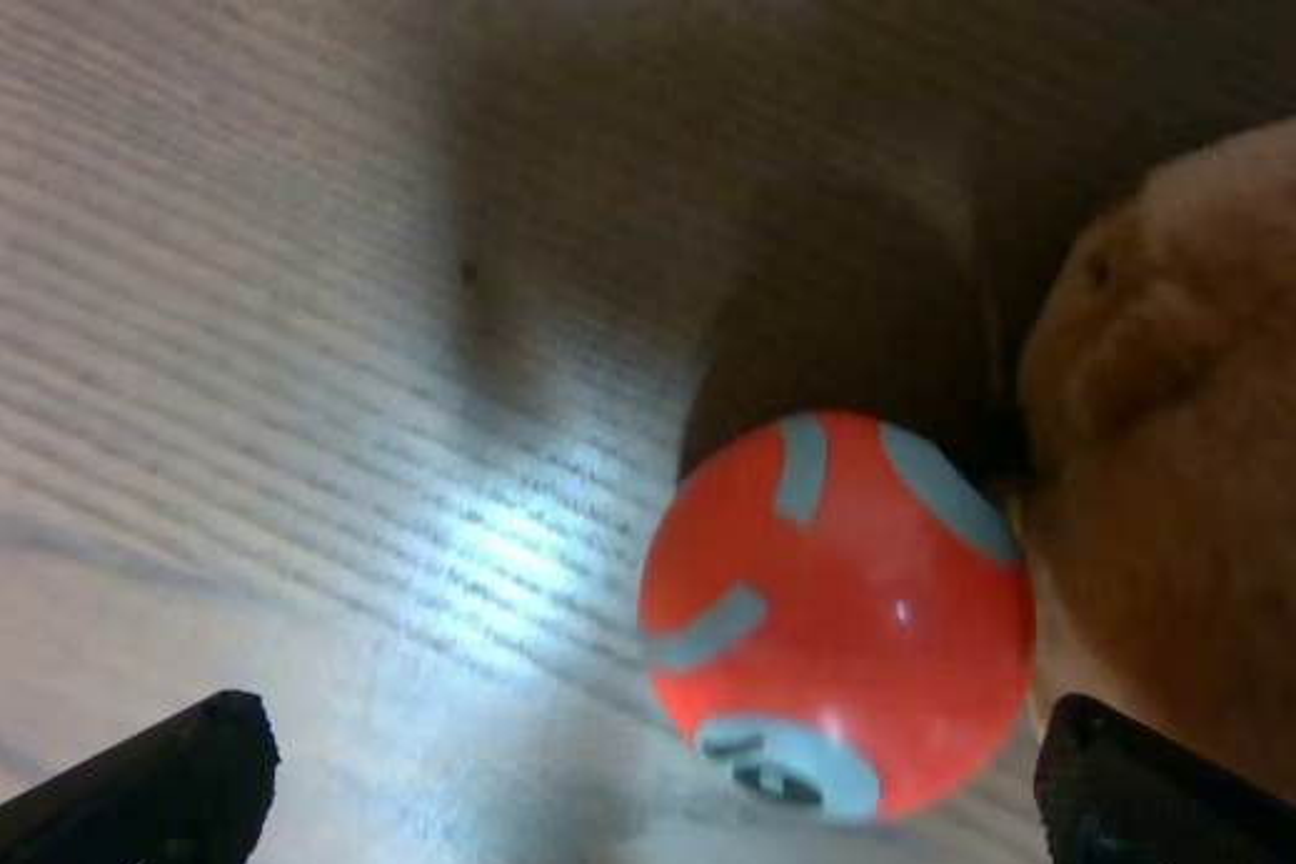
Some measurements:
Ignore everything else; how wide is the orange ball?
about 2.2 inches
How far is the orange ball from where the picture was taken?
about 4.0 inches
